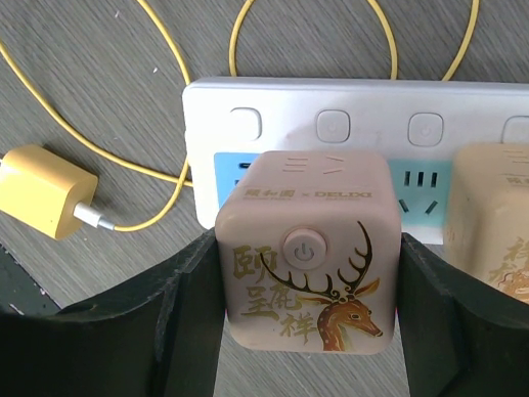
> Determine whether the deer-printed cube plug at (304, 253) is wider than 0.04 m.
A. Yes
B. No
A
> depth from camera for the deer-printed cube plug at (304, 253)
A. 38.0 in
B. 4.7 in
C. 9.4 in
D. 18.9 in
B
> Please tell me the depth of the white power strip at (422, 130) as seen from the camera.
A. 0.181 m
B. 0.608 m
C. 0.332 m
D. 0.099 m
A
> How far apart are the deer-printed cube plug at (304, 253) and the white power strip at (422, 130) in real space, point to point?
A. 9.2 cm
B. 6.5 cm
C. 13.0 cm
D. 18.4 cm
A
